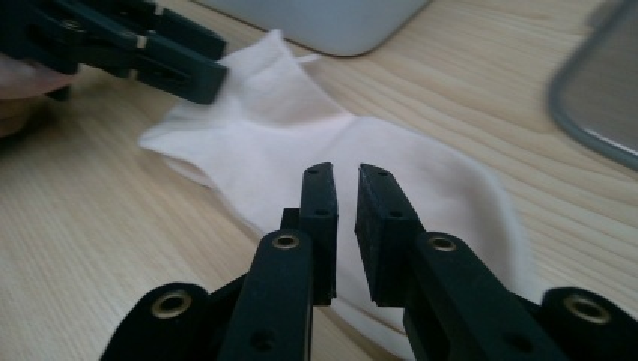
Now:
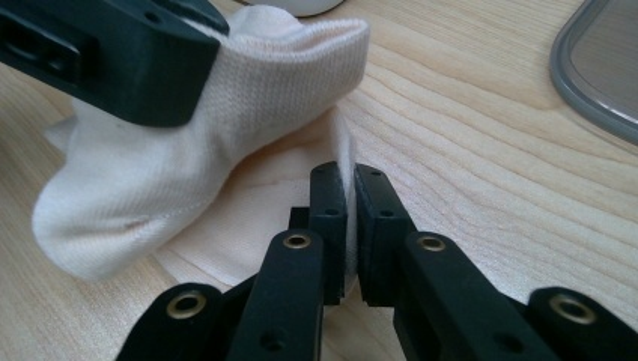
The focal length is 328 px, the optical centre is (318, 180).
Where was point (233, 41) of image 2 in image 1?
moved
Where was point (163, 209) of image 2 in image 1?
moved
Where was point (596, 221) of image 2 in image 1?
[583, 218]
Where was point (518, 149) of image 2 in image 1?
[521, 162]
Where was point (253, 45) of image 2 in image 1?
moved
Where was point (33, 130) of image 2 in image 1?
[132, 136]
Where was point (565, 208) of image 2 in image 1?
[558, 207]
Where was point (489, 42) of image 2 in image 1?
[498, 80]
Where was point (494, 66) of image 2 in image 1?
[501, 99]
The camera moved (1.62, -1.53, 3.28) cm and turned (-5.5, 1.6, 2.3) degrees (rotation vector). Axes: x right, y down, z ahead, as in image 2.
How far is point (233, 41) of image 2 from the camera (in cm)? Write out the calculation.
Match in image 1: it moved, so can't triangulate
Depth ~ 6.7 cm
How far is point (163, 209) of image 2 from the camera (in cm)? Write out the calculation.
Match in image 1: it moved, so can't triangulate
Depth ~ 8.3 cm
